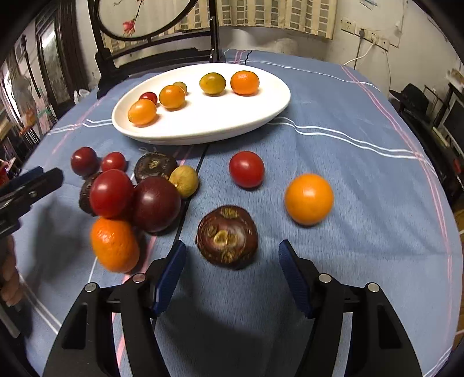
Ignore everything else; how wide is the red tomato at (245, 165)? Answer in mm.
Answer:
29
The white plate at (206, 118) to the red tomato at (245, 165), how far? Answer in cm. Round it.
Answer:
11
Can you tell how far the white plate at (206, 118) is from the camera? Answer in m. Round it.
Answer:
0.21
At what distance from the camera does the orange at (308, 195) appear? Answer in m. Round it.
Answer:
0.11
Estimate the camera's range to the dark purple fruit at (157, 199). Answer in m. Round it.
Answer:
0.11
